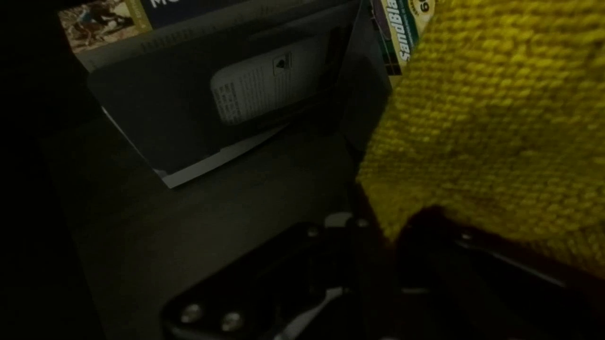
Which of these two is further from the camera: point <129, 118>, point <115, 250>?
point <115, 250>
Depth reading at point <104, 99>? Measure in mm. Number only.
231
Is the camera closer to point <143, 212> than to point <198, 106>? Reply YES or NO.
NO.
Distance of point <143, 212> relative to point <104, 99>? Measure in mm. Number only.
177
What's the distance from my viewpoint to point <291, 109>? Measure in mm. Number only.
372
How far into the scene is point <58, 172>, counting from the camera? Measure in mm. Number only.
377
